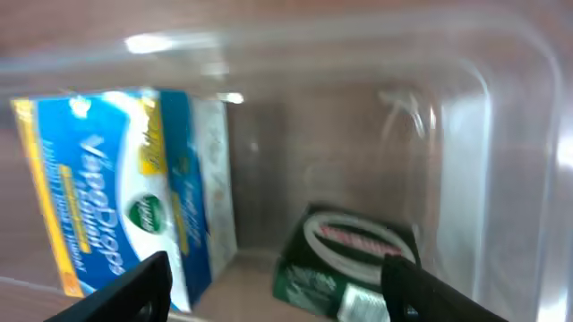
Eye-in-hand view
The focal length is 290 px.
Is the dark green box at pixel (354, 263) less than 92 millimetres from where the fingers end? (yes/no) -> Yes
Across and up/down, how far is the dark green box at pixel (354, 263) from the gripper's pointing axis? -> Right 31 millimetres, down 25 millimetres
